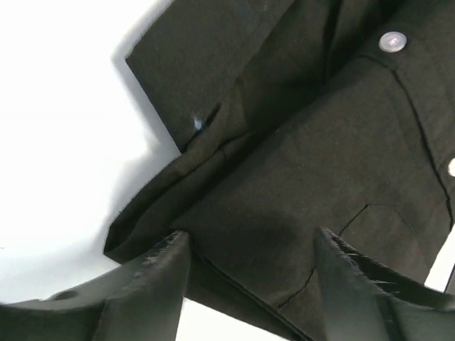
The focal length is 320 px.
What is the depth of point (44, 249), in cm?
12.3
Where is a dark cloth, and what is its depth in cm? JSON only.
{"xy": [305, 128], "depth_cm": 15.3}
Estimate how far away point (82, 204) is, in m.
0.13
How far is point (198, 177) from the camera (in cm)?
14.3
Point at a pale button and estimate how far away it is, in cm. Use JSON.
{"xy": [393, 41], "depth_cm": 17.3}
